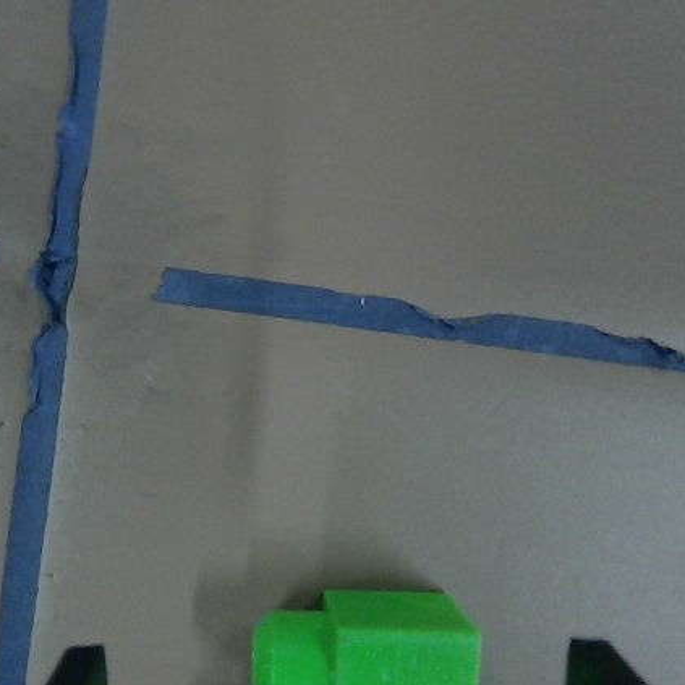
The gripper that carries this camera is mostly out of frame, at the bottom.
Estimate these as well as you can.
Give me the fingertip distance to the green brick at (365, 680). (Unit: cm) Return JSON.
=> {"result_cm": 3.5}
